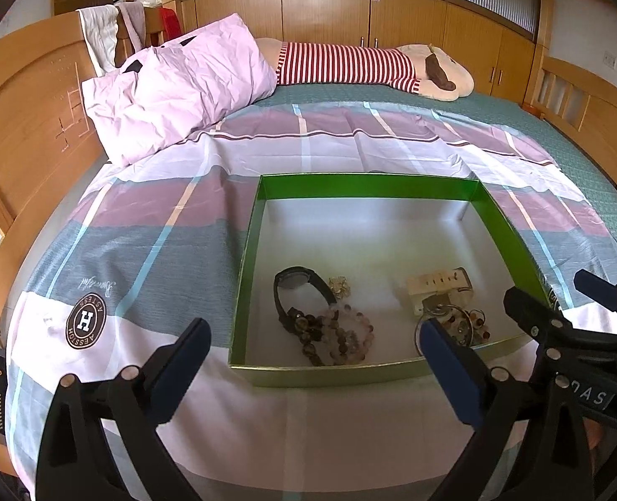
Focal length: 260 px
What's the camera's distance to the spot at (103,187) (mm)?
386
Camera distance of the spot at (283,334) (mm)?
232
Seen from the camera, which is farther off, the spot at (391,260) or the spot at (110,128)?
spot at (110,128)
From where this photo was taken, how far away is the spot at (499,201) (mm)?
355
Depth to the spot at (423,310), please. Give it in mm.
225
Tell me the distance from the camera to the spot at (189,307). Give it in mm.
250
